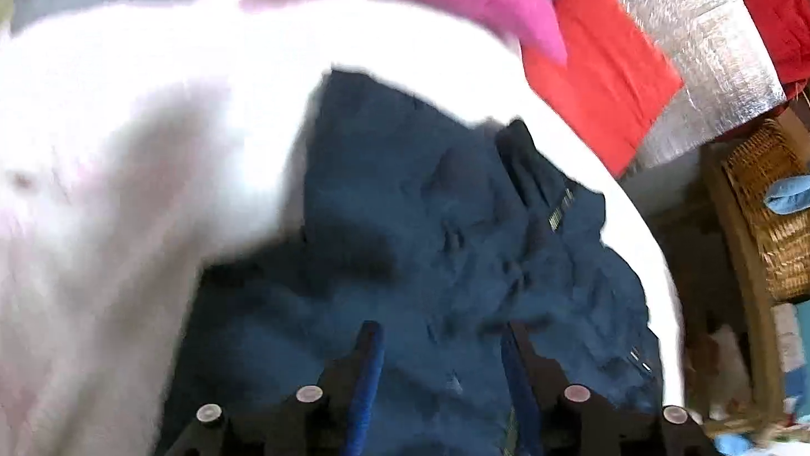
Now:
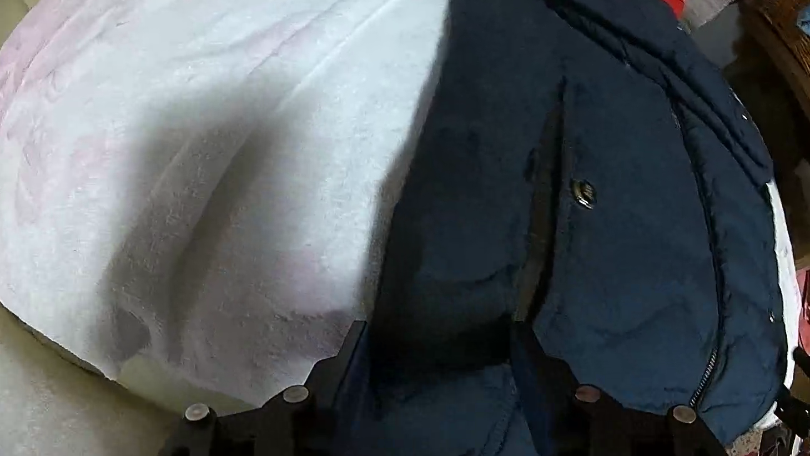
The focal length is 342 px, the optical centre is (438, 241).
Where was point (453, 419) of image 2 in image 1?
out of view
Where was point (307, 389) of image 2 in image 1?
on the gripper
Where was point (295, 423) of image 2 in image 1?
on the gripper
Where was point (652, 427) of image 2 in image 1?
on the gripper
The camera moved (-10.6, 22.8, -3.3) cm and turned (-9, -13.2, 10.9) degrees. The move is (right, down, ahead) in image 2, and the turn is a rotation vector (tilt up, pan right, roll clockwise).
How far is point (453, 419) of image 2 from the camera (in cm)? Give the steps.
Same point in image 1: out of view, so can't triangulate
Depth by eye ≈ 11.2 cm
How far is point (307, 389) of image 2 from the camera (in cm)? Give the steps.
Same point in image 1: it moves with the camera, so can't triangulate
Depth by eye ≈ 7.4 cm
